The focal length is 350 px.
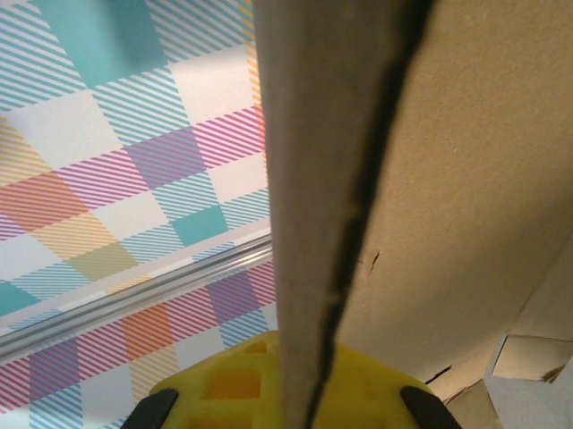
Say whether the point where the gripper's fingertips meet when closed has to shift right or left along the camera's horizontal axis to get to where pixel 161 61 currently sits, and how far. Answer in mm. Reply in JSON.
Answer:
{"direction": "left", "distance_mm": 131}

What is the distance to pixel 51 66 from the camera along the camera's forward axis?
0.34 m

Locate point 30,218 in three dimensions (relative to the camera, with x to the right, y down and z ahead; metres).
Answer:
(-0.338, 0.004, 0.469)

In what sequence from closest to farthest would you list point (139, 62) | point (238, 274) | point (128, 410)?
point (139, 62) < point (128, 410) < point (238, 274)

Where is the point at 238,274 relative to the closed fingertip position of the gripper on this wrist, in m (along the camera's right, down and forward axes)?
(-0.091, 0.087, 0.631)

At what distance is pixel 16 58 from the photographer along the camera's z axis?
322mm

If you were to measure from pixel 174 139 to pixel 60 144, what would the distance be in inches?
5.10

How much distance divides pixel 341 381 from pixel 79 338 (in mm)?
753

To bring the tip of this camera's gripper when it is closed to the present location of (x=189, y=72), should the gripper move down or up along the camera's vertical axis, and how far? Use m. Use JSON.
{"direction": "up", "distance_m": 0.197}

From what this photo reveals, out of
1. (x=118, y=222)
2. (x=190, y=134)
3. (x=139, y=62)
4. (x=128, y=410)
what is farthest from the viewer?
(x=128, y=410)

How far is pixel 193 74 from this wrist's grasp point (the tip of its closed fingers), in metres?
0.38

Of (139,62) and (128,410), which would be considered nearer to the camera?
(139,62)

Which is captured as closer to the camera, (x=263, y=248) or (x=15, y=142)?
(x=15, y=142)

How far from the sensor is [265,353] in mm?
77

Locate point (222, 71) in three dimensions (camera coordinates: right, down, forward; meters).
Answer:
(-0.070, -0.169, 0.411)

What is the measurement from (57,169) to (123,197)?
94mm

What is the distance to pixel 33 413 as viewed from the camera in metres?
0.61

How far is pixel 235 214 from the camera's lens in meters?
0.64

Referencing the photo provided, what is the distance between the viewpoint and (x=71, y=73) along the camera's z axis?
0.35 metres

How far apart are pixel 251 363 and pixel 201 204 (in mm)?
526

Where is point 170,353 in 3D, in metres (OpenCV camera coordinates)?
(-0.206, 0.255, 0.646)

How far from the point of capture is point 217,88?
1.395 feet

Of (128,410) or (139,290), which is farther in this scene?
(139,290)

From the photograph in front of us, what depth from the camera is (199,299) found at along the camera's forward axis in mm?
700

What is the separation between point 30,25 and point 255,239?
1.660 ft

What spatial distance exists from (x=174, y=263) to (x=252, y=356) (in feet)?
2.12

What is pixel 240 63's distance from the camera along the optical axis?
0.41 meters
